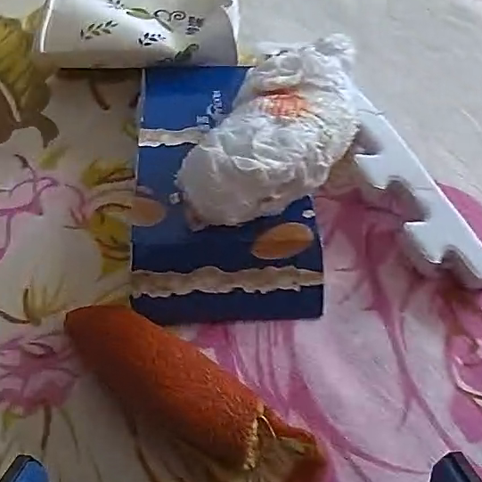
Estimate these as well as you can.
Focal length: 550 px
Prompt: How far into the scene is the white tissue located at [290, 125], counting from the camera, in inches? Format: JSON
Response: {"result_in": 5.8}

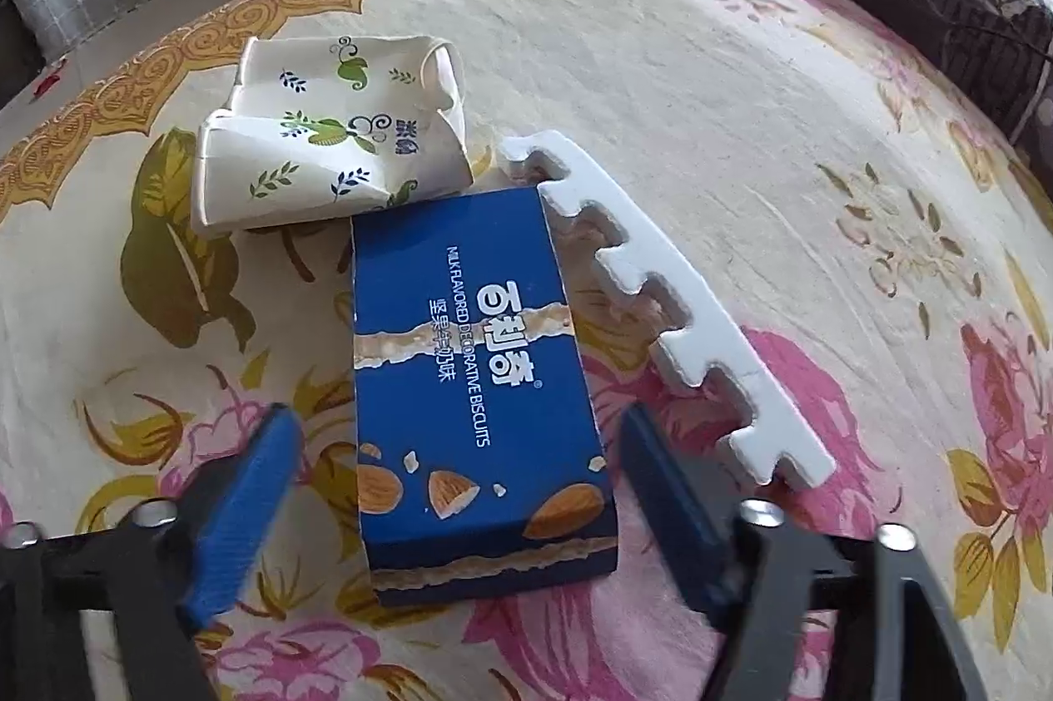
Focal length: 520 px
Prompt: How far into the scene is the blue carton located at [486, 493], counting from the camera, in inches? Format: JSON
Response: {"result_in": 4.1}

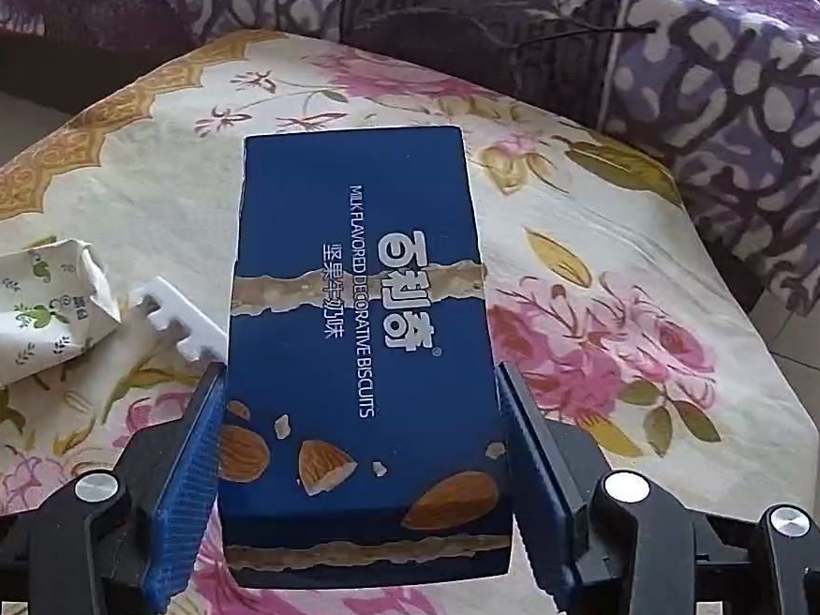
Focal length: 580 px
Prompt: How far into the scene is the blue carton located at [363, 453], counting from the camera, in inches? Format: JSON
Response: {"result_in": 4.0}

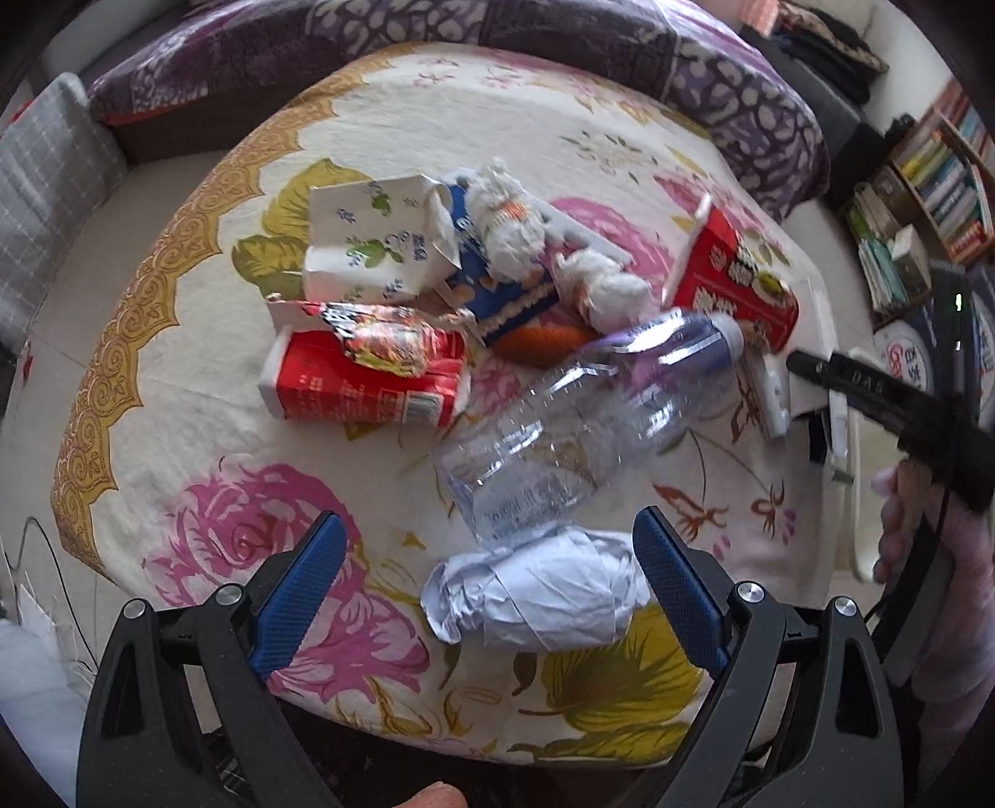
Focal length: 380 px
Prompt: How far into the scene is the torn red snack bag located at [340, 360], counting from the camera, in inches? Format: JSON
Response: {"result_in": 6.1}

